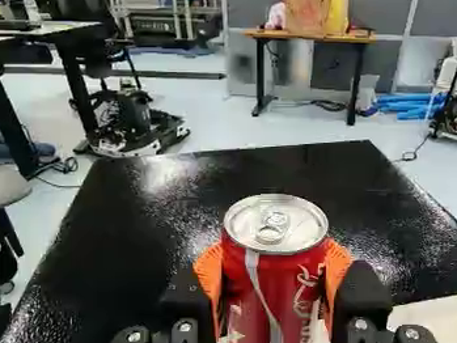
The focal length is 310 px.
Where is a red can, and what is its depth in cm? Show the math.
Location: (274, 231)
Edges: (227, 283), (318, 292)
Span in pixels = √((318 - 227)² + (292 - 283)²) = 91 px
Physical span ≈ 4.7 cm
Depth = focal length · physical span / span in pixels = 310 · 4.7 / 91 = 16.0 cm
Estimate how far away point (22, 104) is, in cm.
307.1
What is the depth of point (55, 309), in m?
0.262
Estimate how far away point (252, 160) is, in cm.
49.6
